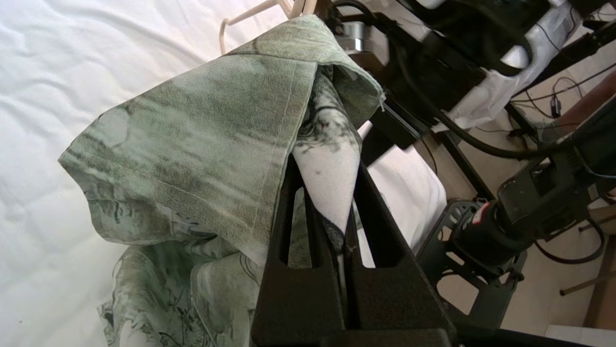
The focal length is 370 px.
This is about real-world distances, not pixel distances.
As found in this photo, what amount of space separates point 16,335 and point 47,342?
0.099ft

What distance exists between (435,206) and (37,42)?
0.659 metres

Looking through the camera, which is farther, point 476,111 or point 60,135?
point 476,111

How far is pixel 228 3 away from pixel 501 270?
61.1 centimetres

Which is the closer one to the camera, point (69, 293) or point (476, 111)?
point (69, 293)

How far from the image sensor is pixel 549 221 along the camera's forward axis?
1.602ft

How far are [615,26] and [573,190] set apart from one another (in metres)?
1.206

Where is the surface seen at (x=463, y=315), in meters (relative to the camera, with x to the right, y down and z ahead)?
(0.232, 0.211, 0.565)

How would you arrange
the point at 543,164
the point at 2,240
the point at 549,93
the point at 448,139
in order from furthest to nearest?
the point at 549,93 → the point at 448,139 → the point at 543,164 → the point at 2,240

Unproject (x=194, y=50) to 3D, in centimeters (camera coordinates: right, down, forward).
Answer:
(-16.8, -18.3, 54.4)

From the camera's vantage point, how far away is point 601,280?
1724 millimetres

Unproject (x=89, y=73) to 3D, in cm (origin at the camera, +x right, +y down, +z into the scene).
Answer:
(-28.6, -13.0, 46.9)

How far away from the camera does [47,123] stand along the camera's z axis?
0.434 meters

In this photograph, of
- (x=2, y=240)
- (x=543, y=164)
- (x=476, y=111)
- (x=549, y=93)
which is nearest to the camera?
(x=2, y=240)

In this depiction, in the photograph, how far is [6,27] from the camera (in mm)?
439

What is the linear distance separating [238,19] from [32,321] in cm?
48.1

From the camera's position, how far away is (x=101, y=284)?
413mm

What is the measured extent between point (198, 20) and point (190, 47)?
0.050m

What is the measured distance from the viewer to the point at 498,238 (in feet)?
1.837

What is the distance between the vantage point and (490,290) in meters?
0.599

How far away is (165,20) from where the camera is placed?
1.750 ft

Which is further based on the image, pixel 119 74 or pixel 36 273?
pixel 119 74

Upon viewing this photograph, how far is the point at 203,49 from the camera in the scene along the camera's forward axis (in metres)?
0.550
